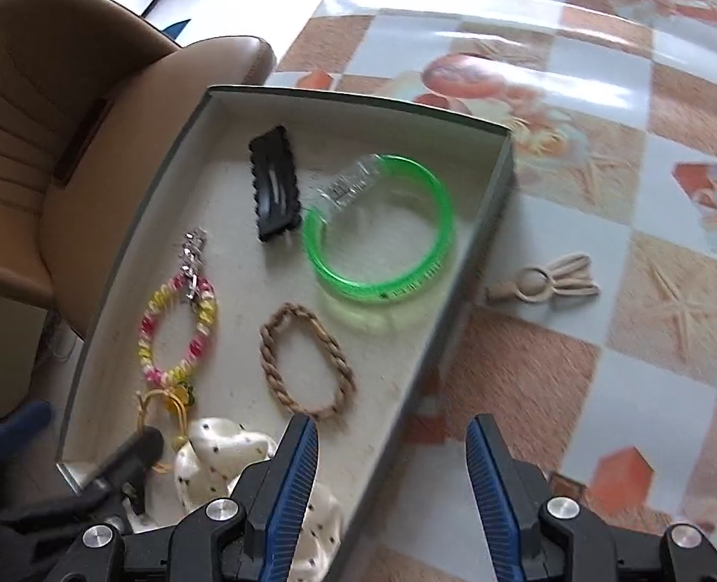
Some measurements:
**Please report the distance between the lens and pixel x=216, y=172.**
Approx. 28.1 cm

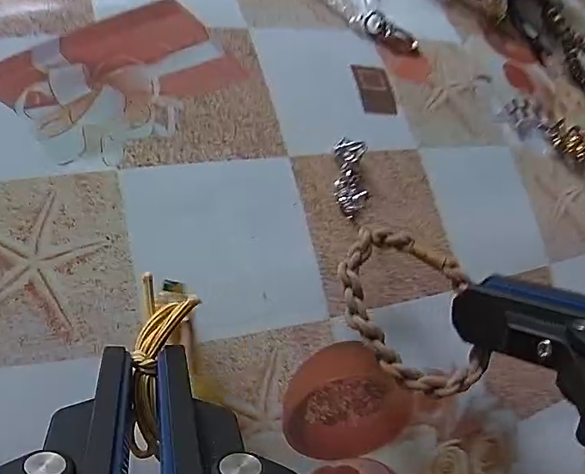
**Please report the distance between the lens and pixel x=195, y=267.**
Approx. 17.5 cm

